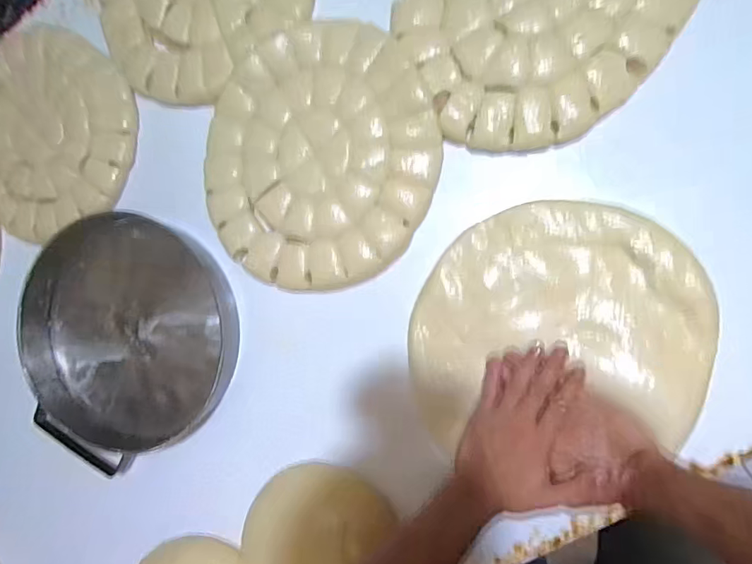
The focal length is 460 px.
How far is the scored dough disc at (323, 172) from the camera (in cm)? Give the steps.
Opposite edges: (325, 19), (325, 290)
True span: about 32.9 cm
Span in pixels = 290 - 19 = 271 px
Depth = focal length * true span / span in pixels = 460 * 32.9 / 271 = 55.8 cm
